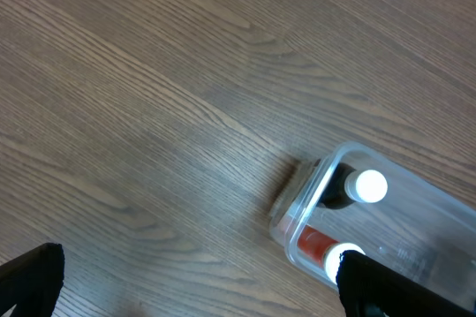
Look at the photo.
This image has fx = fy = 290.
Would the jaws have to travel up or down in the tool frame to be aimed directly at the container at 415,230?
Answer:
down
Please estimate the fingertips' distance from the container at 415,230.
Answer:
~40.6 cm
